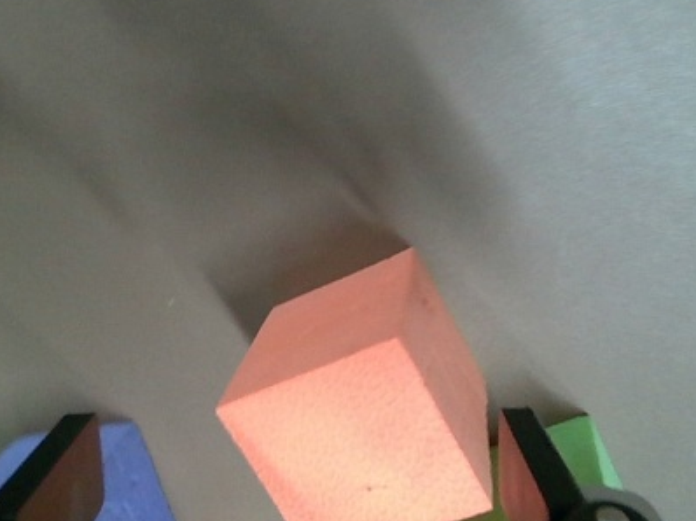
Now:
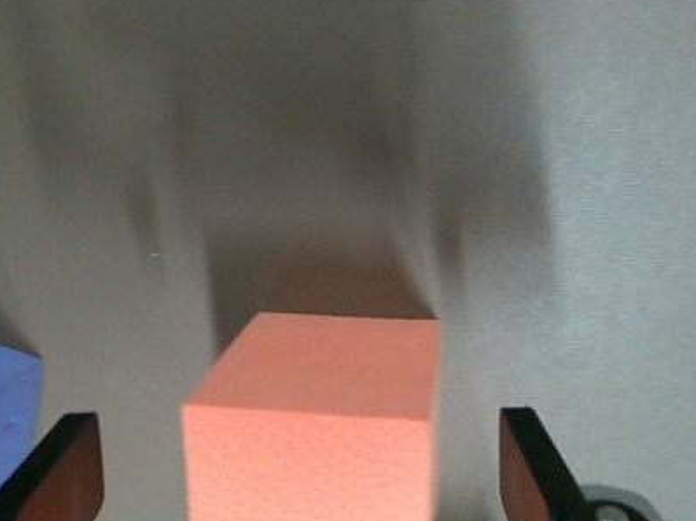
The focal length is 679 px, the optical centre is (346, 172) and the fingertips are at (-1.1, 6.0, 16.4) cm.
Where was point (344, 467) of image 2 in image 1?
[355, 401]
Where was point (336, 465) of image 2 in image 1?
[349, 403]
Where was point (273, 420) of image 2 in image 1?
[286, 389]
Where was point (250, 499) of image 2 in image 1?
[302, 456]
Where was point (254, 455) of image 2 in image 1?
[286, 423]
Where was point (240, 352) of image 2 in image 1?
[258, 346]
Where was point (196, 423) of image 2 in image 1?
[233, 418]
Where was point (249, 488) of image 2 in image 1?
[296, 449]
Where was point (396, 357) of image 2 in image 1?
[377, 295]
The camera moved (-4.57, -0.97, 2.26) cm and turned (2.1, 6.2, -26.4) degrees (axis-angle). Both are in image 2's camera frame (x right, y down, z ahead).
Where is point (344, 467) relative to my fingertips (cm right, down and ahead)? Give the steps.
In image 1: (355, 401)
Lens distortion: small
With the camera's turn undone = (355, 401) rotated by (-2.1, -6.2, 26.4) degrees = (172, 394)
Disparity in x = 172 − 344 = -172 px
Pixels from centre = 172 − 346 = -174 px
Depth = (focal length × move right − pixels from centre × move ahead) / disparity = (679 × (-4.57) − (-174) × 2.26) / (-172) = (-3103.03 − (-393.24)) / (-172) = -2709.79 / (-172) = 15.8 cm
Right of the camera = (x − centre x) × depth / focal length = (344 − 346) × 15.8 / 679 = 0.0 cm
Down from the camera = (y − centre y) × depth / focal length = (467 − 172) × 15.8 / 679 = 6.9 cm
From the fingertips = (right, down, depth) − fingertips = (0.0, 6.9, 15.8) − (-1.1, 6.0, 16.4) = (1.1, 0.9, -0.6) cm
Between the fingers? yes
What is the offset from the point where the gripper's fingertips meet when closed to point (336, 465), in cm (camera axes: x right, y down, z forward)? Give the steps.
In image 1: (349, 403)
Lens distortion: small
With the camera's turn undone = (349, 403) rotated by (-2.1, -6.2, 26.4) degrees = (166, 393)
Disparity in x = 166 − 336 = -170 px
Pixels from centre = 166 − 346 = -180 px
Depth = (focal length × move right − pixels from centre × move ahead) / disparity = (679 × (-4.57) − (-180) × 2.26) / (-170) = (-3103.03 − (-406.8)) / (-170) = -2696.23 / (-170) = 15.9 cm
Right of the camera = (x − centre x) × depth / focal length = (336 − 346) × 15.9 / 679 = -0.2 cm
Down from the camera = (y − centre y) × depth / focal length = (465 − 172) × 15.9 / 679 = 6.9 cm
From the fingertips = (right, down, depth) − fingertips = (-0.2, 6.9, 15.9) − (-1.1, 6.0, 16.4) = (0.9, 0.9, -0.5) cm
Between the fingers? yes
